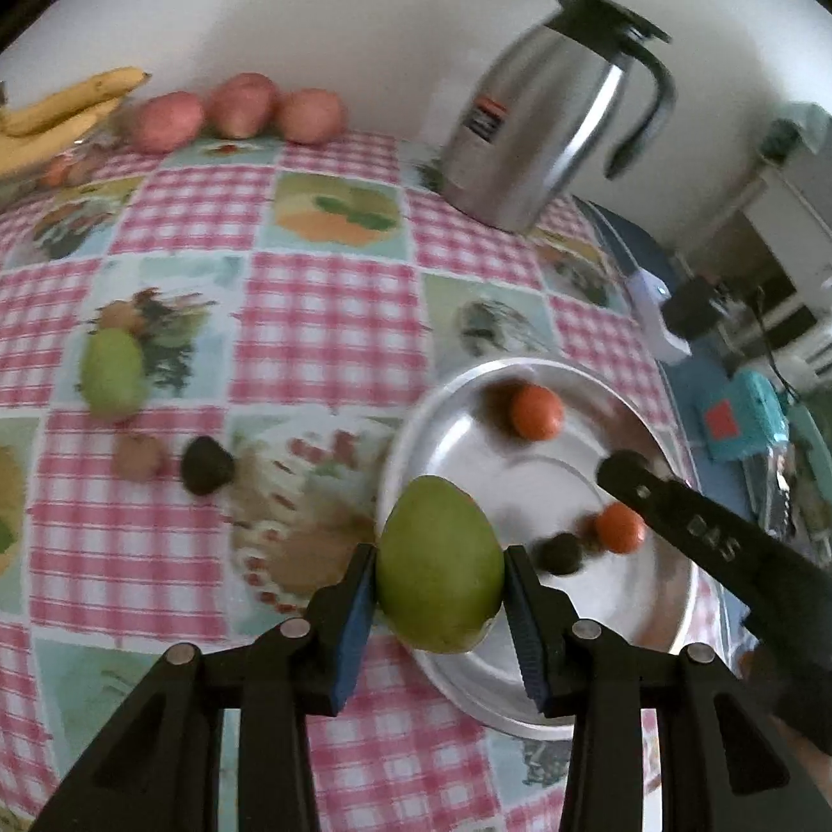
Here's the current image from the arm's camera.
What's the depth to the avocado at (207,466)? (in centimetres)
Its depth is about 16.0 cm.
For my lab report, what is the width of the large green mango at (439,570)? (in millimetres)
That'd be about 35 mm.
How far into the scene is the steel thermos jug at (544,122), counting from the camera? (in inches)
Around 9.3 in.
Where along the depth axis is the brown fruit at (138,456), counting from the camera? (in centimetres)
The depth is 14.8 cm.
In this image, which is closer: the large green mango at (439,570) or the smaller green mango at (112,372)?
the large green mango
